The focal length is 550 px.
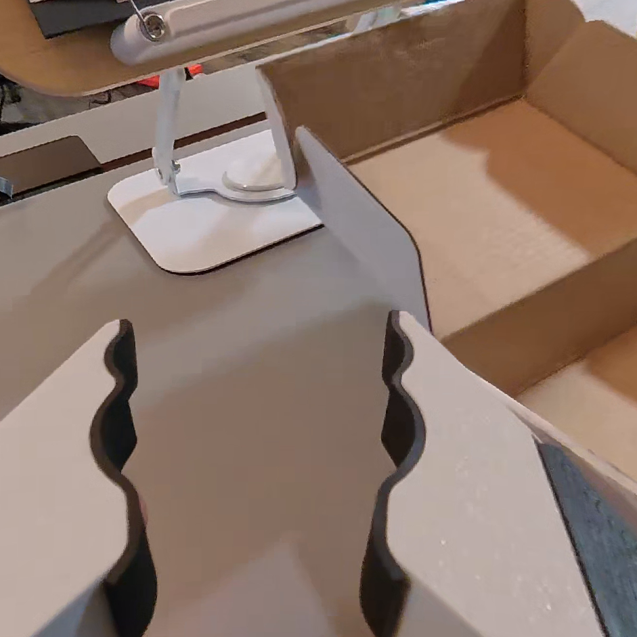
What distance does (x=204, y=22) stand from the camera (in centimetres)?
25.8

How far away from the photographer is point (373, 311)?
310 mm

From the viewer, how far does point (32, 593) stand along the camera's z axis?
6.1cm

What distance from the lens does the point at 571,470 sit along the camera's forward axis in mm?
89

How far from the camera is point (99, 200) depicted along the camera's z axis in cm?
44.0

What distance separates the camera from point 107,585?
0.063m

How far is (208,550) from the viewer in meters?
0.201

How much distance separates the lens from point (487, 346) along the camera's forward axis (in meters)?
0.223

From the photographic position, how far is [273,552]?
0.200 m
